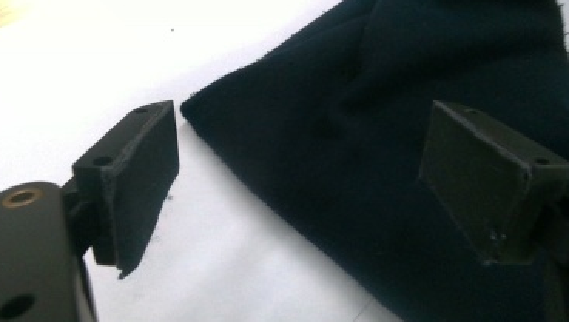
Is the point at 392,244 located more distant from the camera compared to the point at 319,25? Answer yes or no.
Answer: no
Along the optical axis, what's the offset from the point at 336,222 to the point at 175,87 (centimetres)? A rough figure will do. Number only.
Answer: 4
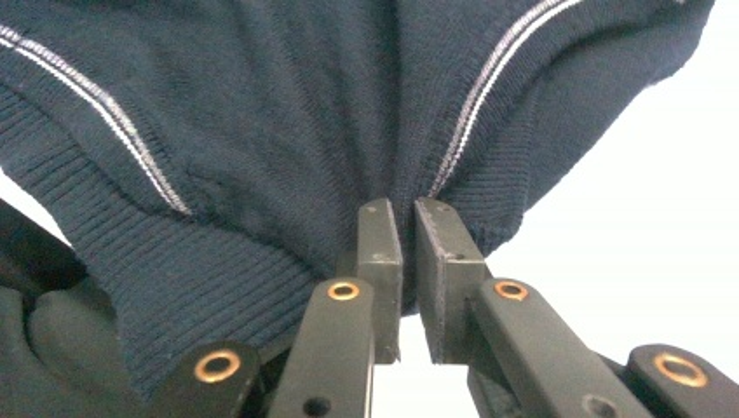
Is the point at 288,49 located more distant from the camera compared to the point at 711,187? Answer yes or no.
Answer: no
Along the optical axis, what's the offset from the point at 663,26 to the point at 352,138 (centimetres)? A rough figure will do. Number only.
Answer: -3
